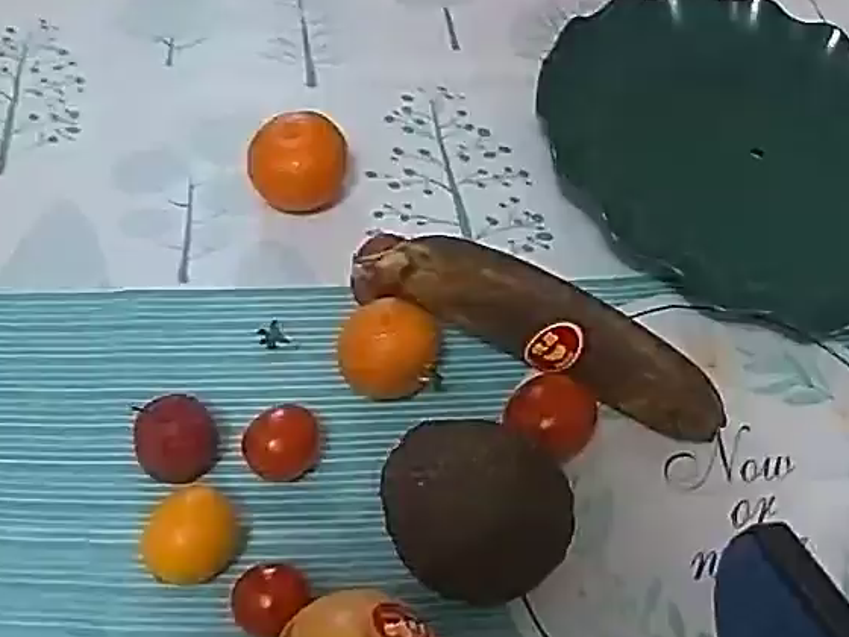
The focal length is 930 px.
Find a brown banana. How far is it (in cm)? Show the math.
Pixel: (470, 287)
Opposite edges: (361, 245), (722, 404)
Size in the image = √((722 - 361)² + (404 - 245)²) = 394 px
Real size ≈ 15.5 cm
Distance from the camera = focal length · real size / size in the image = 930 · 15.5 / 394 = 36.6 cm
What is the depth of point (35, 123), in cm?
46.9
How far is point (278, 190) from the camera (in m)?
0.412
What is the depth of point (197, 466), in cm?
33.7
